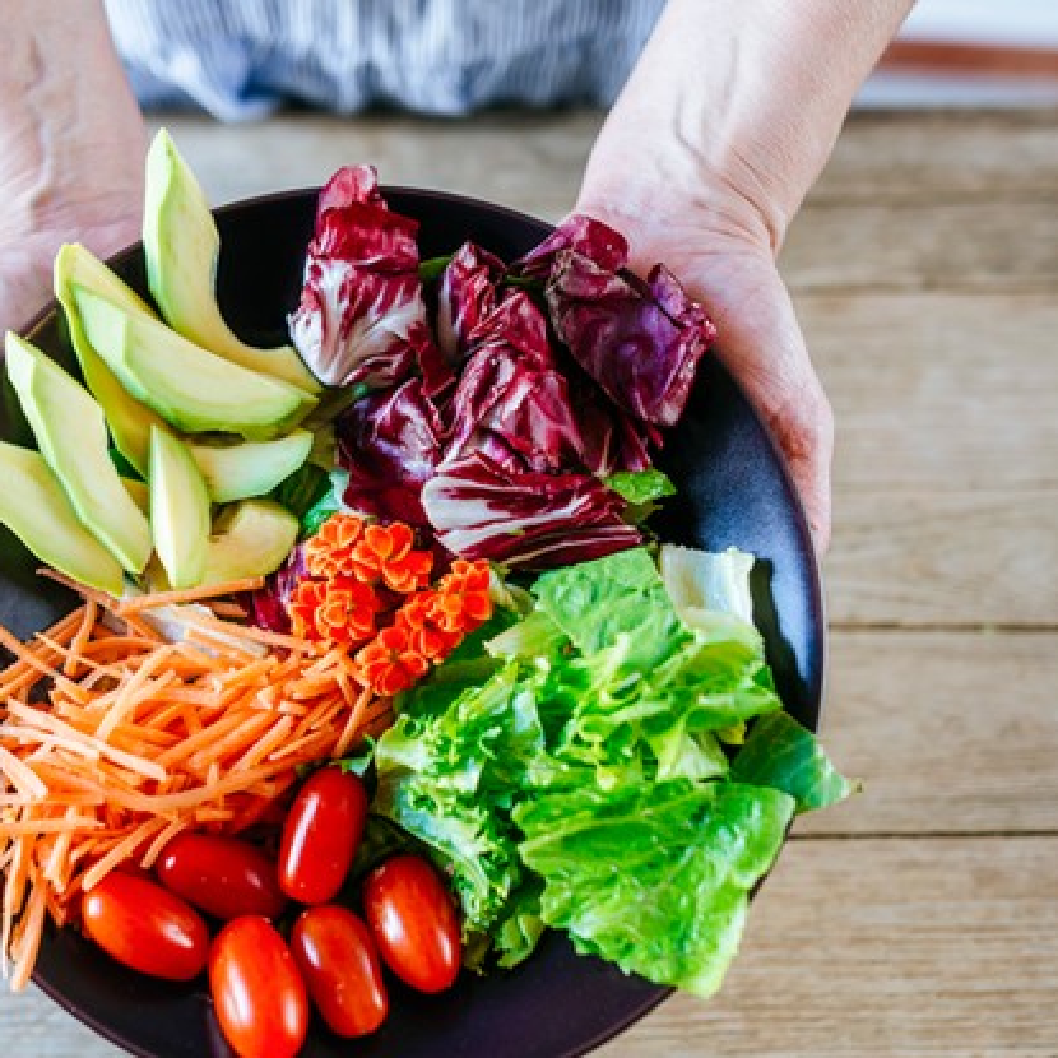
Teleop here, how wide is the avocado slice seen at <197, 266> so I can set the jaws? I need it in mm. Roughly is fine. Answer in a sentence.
It measures about 22 mm.

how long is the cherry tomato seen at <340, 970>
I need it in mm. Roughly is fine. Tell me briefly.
Maybe 36 mm.

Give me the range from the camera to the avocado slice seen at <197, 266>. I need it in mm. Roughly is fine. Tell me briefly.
Estimated at 521 mm.

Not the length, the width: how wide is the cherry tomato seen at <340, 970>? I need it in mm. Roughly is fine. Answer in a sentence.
It's about 20 mm across.

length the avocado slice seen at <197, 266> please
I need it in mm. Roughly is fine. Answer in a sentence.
I'd put the avocado slice seen at <197, 266> at 85 mm.

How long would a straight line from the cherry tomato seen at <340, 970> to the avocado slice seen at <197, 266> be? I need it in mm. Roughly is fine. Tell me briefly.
Looks like 205 mm.

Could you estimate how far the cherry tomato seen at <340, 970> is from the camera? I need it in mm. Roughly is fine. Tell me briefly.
Roughly 473 mm.

